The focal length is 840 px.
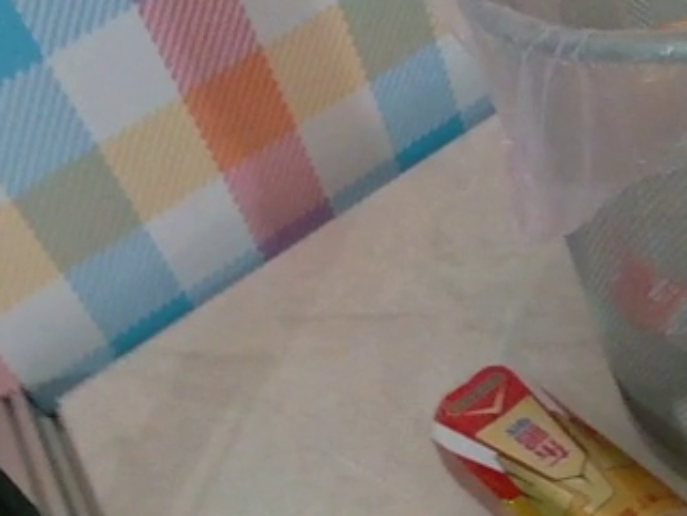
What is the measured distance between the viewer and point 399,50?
84.5 centimetres

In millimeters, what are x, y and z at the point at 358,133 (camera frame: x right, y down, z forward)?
(14, -126, 857)

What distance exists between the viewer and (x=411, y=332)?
63.8 centimetres

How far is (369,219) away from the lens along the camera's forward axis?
2.564 ft

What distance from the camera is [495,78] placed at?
345mm

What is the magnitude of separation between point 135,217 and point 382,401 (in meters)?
0.311

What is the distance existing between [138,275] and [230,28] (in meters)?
0.243

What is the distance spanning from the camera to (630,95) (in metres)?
0.301

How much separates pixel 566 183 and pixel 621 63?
62 mm

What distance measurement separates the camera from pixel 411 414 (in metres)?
0.573

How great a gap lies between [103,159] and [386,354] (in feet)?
1.007

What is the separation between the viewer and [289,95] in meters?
0.800

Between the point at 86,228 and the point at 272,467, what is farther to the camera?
the point at 86,228

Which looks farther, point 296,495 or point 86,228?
point 86,228

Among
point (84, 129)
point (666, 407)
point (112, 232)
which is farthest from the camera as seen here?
point (112, 232)

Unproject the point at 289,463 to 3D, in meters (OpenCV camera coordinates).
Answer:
(-0.037, 0.141, 0.575)

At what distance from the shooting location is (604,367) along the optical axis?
0.551 m

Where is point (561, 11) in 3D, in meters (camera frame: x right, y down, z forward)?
(0.106, -0.120, 0.418)

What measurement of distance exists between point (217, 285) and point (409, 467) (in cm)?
36.0

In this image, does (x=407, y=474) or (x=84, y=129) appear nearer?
(x=407, y=474)

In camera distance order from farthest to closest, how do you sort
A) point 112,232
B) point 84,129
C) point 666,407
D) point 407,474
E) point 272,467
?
point 112,232
point 84,129
point 272,467
point 407,474
point 666,407

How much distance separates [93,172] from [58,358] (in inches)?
7.24

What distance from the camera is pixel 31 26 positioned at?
660 millimetres
